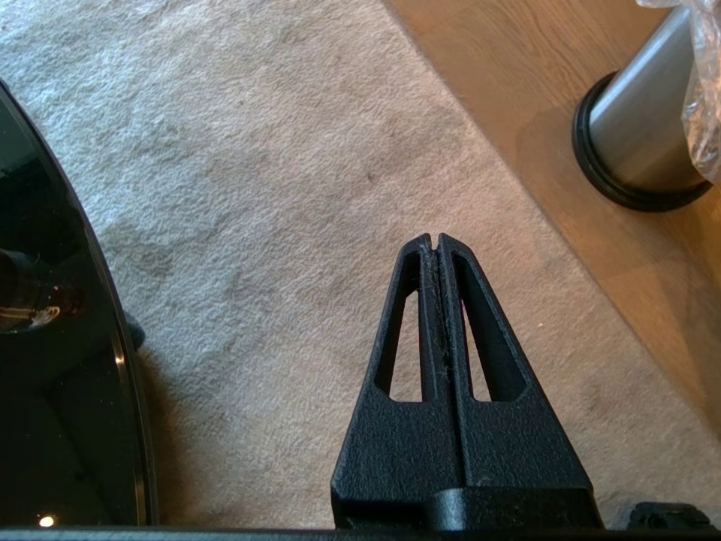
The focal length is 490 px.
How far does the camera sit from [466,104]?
76.5 cm

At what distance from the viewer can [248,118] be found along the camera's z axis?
30.52 inches

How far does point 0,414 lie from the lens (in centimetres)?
25.3

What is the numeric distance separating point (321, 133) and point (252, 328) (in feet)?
1.024

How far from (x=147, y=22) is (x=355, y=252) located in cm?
51.3

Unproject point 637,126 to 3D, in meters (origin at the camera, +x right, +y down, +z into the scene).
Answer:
(0.359, -0.187, 0.616)

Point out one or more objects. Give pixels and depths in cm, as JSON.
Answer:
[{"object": "bin", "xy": [640, 135], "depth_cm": 61.8}]

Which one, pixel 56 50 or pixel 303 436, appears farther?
pixel 56 50

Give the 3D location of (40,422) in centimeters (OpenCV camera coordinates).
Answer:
(-15.8, 7.6, 25.2)

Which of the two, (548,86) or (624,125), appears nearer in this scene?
(624,125)

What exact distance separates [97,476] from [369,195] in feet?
1.823

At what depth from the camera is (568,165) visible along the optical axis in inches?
28.91

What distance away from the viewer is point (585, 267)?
2.295ft

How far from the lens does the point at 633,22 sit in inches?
30.95

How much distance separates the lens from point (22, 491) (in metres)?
0.244

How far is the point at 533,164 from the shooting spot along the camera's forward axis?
2.421ft

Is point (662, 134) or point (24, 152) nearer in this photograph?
point (24, 152)

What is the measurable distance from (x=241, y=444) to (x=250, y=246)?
0.912 ft
